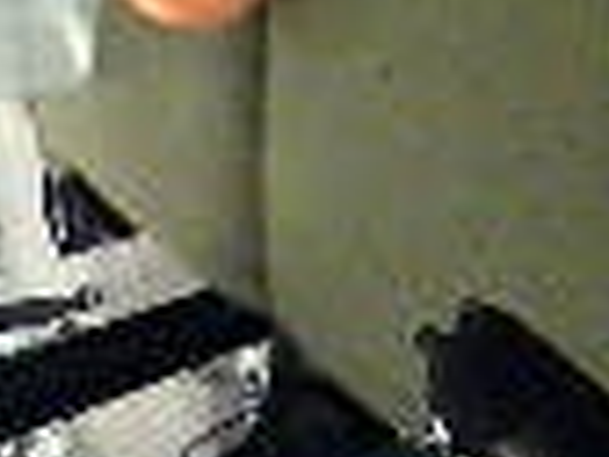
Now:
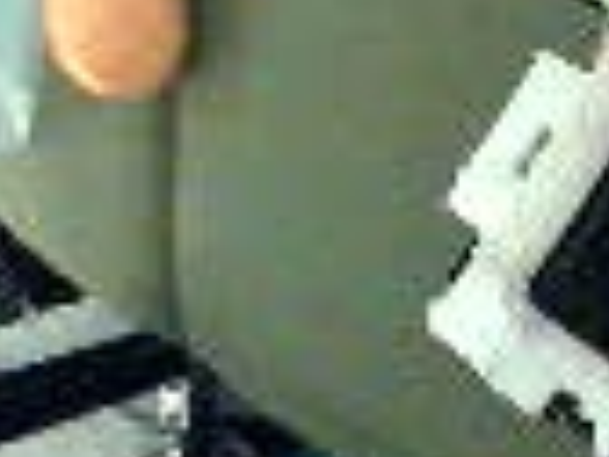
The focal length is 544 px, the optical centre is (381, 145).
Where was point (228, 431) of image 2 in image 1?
[312, 395]
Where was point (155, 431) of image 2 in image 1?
[234, 391]
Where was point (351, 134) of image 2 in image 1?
[517, 80]
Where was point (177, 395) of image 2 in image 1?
[257, 351]
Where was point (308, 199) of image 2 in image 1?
[446, 165]
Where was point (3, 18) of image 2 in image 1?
out of view
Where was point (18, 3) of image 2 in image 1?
out of view
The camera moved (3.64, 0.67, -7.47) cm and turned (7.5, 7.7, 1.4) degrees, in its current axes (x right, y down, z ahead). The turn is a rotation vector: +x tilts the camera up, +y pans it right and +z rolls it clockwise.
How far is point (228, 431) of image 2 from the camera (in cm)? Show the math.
Same point in image 1: (312, 395)
Lens distortion: too large to triangulate
Depth by eye ~ 51.0 cm
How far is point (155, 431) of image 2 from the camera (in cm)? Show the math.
Same point in image 1: (234, 391)
Lens distortion: too large to triangulate
Depth by eye ~ 59.3 cm
